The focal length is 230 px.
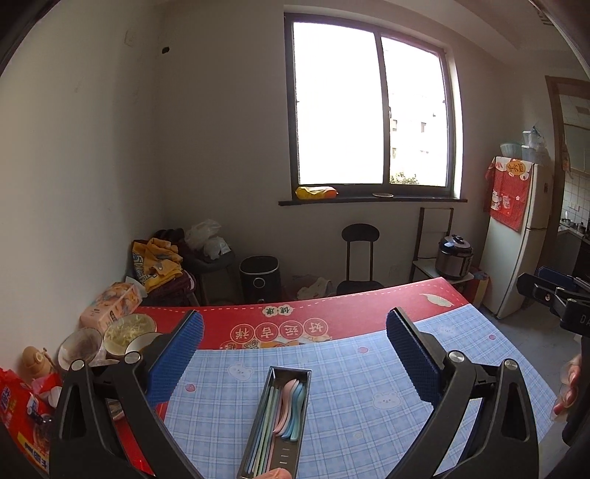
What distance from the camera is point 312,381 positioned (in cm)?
46.5

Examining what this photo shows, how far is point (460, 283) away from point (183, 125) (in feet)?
6.958

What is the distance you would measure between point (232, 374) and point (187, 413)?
16.0cm

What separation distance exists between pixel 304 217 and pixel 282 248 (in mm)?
237

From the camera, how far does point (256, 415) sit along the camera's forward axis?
1.125ft

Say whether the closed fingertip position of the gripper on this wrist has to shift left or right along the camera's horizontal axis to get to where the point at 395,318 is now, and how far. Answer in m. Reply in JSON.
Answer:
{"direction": "right", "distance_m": 0.050}

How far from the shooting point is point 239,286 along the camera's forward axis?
1.451 m

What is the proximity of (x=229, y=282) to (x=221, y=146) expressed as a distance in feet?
2.787

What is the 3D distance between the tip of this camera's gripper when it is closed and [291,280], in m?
1.421

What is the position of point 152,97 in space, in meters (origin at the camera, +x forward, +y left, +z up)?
(0.978, 0.871, 0.910)

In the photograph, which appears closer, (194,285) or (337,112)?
(194,285)

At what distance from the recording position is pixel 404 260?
63.84 inches

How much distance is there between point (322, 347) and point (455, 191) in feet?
5.875

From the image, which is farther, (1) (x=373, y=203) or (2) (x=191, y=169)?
(1) (x=373, y=203)

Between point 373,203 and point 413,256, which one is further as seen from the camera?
point 413,256

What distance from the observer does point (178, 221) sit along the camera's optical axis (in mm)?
1305

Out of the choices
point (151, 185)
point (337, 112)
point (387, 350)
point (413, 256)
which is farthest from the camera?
point (413, 256)

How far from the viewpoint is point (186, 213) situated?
51.07 inches

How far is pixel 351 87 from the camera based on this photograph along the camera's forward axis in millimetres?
1264

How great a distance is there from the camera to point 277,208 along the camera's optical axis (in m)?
1.366

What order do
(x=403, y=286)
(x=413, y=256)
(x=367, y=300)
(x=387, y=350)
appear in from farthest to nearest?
(x=413, y=256) > (x=403, y=286) > (x=367, y=300) > (x=387, y=350)

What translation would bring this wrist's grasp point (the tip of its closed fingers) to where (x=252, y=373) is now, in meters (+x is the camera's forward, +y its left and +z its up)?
(0.357, 0.100, -0.281)

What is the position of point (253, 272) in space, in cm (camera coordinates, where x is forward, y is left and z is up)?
(124.5, 21.9, -15.4)

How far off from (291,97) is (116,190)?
3.660 ft

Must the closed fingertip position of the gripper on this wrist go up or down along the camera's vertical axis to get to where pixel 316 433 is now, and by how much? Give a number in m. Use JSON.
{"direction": "down", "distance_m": 0.340}

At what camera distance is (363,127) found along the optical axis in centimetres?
138.0

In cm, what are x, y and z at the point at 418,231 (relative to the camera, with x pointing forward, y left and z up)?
(154.3, -95.1, 10.6)
